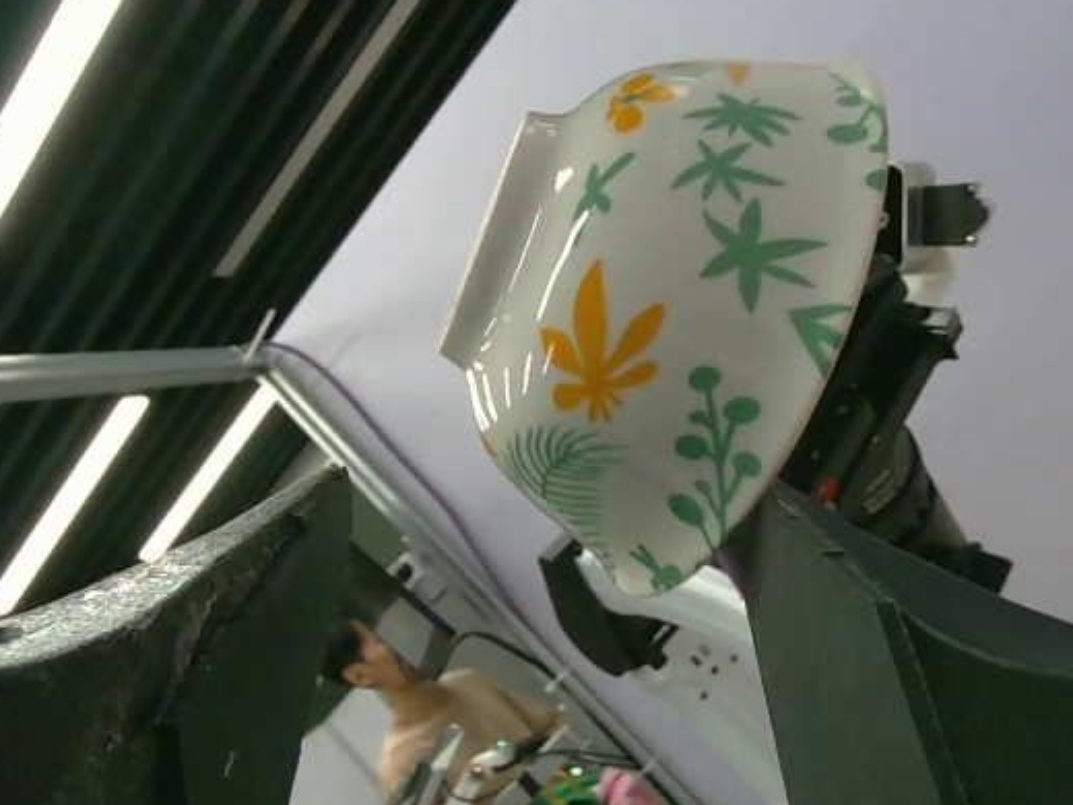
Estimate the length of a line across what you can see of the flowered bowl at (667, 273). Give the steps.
Actual size ≈ 9.4 cm
Opposite edges: (569, 532), (745, 64)
Size in the image = √((745 − 569)² + (532 − 64)²) = 500 px
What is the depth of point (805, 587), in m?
0.11
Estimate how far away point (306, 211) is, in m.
2.17
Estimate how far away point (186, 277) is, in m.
2.11
